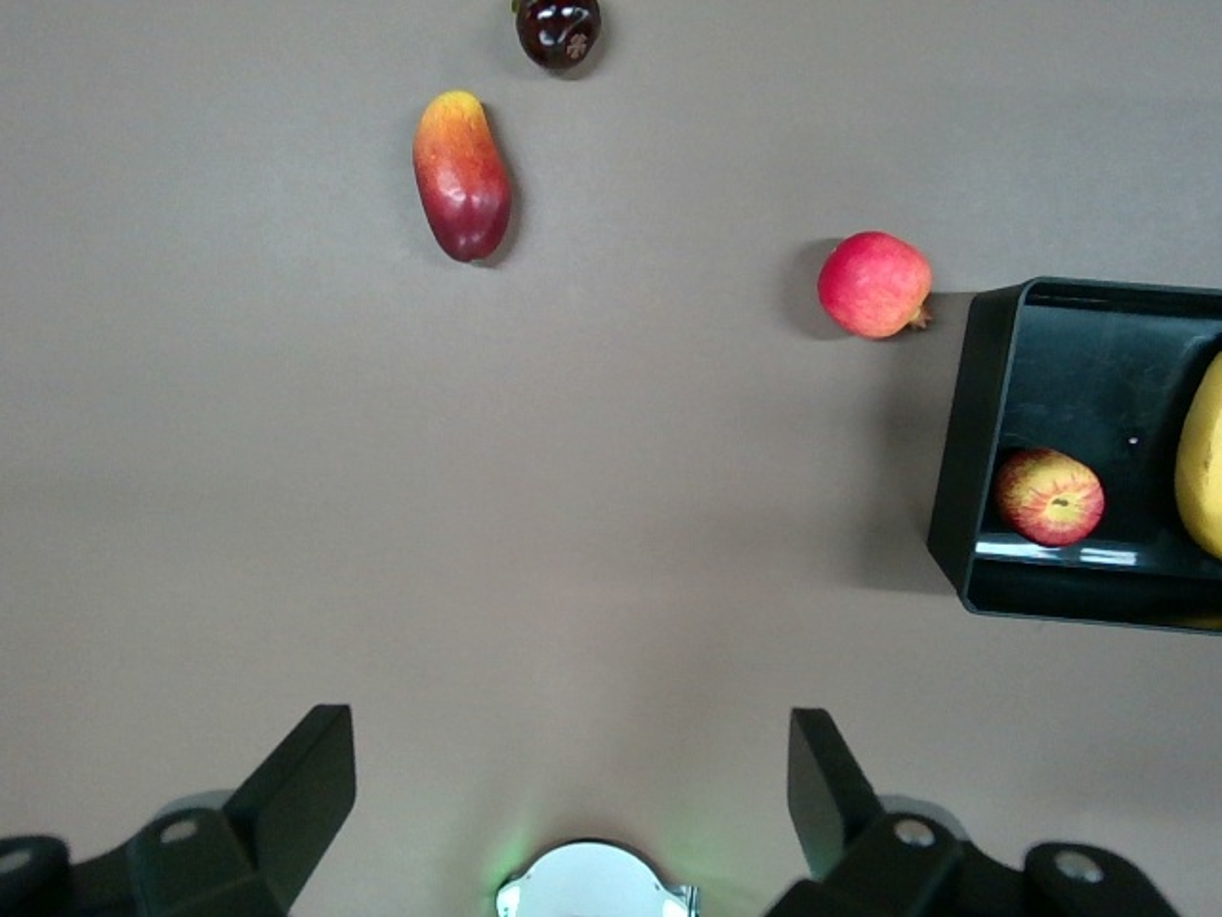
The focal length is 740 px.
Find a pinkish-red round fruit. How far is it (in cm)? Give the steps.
Pixel: (875, 281)
Edges: (818, 284), (930, 284)
Size in pixels = 930 - 818 = 112 px
Real size ≈ 7.9 cm
Distance = focal length * real size / size in pixels = 740 * 7.9 / 112 = 52.2 cm
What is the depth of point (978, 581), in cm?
59.0
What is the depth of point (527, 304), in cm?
60.6
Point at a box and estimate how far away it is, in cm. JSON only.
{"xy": [1079, 367], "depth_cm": 59.7}
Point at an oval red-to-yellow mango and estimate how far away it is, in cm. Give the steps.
Pixel: (455, 157)
Edges: (438, 96), (484, 257)
Size in pixels = sqrt((484 - 438)^2 + (257 - 96)^2) = 167 px
Real size ≈ 11.8 cm
Distance = focal length * real size / size in pixels = 740 * 11.8 / 167 = 52.3 cm
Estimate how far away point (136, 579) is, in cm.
68.4
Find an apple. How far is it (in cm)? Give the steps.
Pixel: (1051, 495)
Edges: (1027, 538), (1068, 456)
Size in pixels = sqrt((1068 - 1027)^2 + (538 - 456)^2) = 92 px
Real size ≈ 6.9 cm
Distance = focal length * real size / size in pixels = 740 * 6.9 / 92 = 55.5 cm
